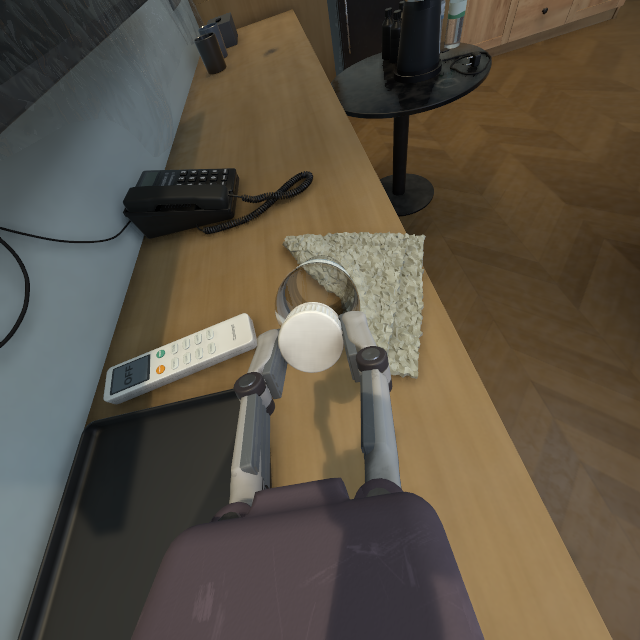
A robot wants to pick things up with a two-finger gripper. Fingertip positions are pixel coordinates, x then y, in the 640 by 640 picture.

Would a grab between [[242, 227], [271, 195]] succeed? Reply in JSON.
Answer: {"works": true}

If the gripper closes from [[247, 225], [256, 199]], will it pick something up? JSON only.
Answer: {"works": true}

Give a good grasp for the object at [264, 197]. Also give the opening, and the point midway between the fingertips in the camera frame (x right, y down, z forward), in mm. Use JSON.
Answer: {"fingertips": [[278, 185], [280, 206]], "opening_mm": 64, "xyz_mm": [-71, -218, 477]}

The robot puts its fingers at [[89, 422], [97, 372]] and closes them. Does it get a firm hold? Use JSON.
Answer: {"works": false, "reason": "misses"}

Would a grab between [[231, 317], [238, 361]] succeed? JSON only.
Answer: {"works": false, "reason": "off_balance"}

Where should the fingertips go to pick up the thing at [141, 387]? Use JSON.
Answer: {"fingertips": [[182, 336], [184, 384]]}

